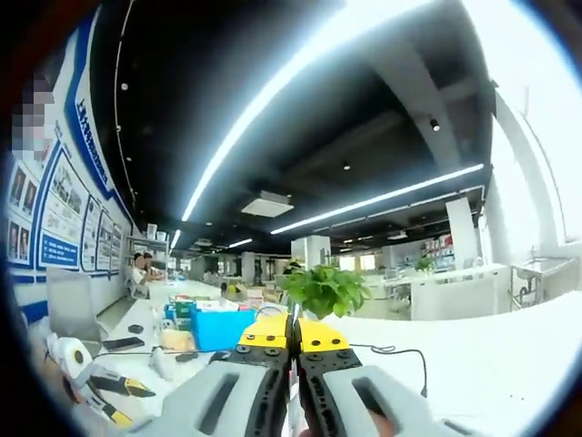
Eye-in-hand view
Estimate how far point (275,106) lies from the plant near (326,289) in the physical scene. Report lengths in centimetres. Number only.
210.6
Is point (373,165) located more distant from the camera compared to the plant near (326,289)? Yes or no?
Yes.
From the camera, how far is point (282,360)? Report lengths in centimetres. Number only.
6.1
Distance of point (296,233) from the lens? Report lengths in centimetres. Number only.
544.5
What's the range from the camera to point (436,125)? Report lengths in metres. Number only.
1.843
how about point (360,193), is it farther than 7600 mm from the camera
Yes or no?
No.
